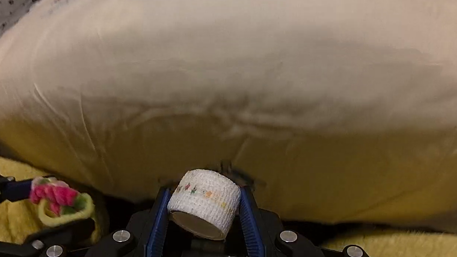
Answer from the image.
Question: Compared to the white gauze tape roll, is the large cream pillow near (222, 79) down or up on screen?
Answer: up

Question: Hey, quick question: would the white gauze tape roll be narrow enough for the gripper if the fingers open to 1.5 centimetres? (yes/no)
Answer: No.

